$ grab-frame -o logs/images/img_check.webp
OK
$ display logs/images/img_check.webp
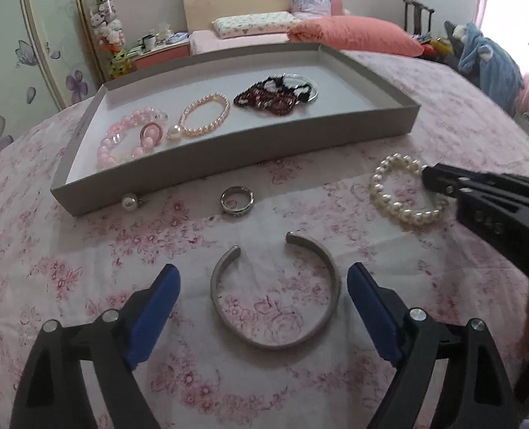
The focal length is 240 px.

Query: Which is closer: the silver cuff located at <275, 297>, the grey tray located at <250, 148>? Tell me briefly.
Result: The silver cuff.
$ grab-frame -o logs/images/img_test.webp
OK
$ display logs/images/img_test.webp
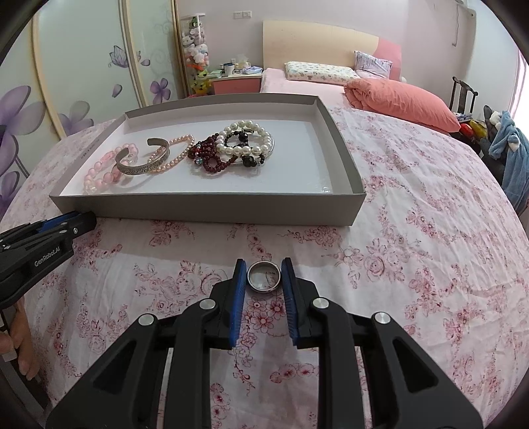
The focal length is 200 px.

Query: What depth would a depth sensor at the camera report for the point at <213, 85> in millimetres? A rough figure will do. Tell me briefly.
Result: About 1591 millimeters.
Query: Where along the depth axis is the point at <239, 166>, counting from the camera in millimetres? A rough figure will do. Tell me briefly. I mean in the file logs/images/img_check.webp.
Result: About 170 millimeters.
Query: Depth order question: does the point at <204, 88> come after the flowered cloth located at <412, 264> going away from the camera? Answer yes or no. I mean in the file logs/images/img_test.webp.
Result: Yes.
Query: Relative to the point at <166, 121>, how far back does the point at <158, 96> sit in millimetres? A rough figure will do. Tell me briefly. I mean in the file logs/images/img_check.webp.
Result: I'd say 40 millimeters.
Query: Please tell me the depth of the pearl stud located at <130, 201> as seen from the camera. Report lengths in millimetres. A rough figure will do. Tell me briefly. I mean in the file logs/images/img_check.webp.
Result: Approximately 150 millimeters.
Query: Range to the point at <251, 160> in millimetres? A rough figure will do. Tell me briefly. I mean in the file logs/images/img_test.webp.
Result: That's 183 millimeters.
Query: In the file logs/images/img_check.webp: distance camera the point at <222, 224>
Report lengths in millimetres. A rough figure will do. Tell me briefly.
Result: I'd estimate 146 millimeters.
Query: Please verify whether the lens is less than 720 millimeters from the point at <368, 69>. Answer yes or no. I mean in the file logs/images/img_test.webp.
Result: No.
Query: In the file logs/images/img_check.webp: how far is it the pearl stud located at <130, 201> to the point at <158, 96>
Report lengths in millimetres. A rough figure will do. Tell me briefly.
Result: Just about 175 millimeters.
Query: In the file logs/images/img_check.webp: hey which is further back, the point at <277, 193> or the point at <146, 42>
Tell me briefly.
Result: The point at <146, 42> is further away.
